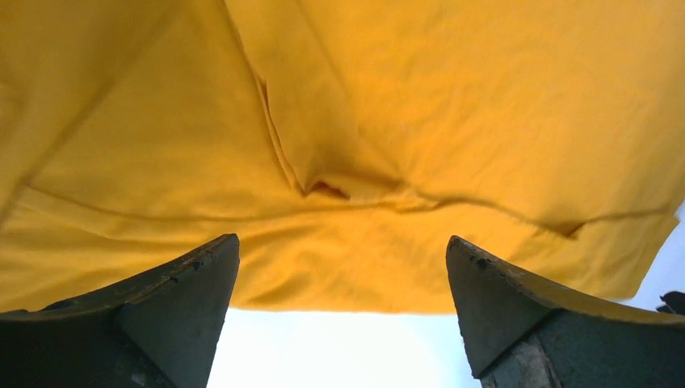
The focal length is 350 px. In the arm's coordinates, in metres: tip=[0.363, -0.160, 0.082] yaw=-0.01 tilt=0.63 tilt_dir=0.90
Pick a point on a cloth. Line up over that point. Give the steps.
Cloth: pixel (348, 131)
Spot straight below the gripper: (292, 189)
Offset right in the picture: about 0.036 m
Offset up in the picture: about 0.031 m
Picture right, in the arm's axes = (cos(yaw), sin(yaw)) = (cos(-0.01), sin(-0.01)) = (1.000, -0.010)
Picture up, in the arm's axes = (-sin(yaw), cos(yaw)) = (0.010, 1.000)
Move = offset right * picture right + offset up * picture up = 0.036 * (1.000, -0.010) + 0.031 * (0.010, 1.000) = (0.036, 0.031) m
New position = tip + move = (0.363, -0.160) + (0.036, 0.031) = (0.399, -0.129) m
Distance to move = sqrt(0.036^2 + 0.031^2) = 0.048 m
Lined up already (within 0.02 m)? 0.048 >= 0.02, so no
